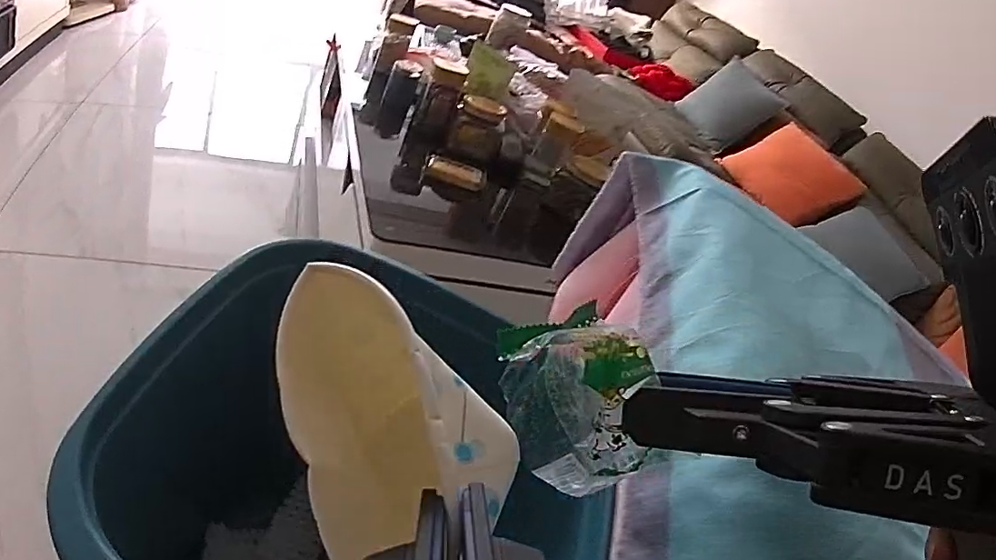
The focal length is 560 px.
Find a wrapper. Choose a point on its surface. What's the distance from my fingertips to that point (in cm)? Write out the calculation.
Where the fingertips would meet: pixel (446, 504), depth ≈ 13.1 cm
Wrapper: pixel (570, 411), depth ≈ 17.4 cm
Ahead = object depth − fingertip depth = 17.4 − 13.1 = 4.3 cm
Right of the fingertips ≈ 3.9 cm
Down from the fingertips ≈ -1.8 cm
Straight-line distance = √(ahead² + right² + down²) = √(4.3² + 3.9² + (-1.8)²) = 6.1 cm
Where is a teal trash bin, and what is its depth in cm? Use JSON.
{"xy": [152, 411], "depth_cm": 18.2}
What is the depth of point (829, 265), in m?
0.37
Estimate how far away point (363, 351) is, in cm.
13.6
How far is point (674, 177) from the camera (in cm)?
38.5
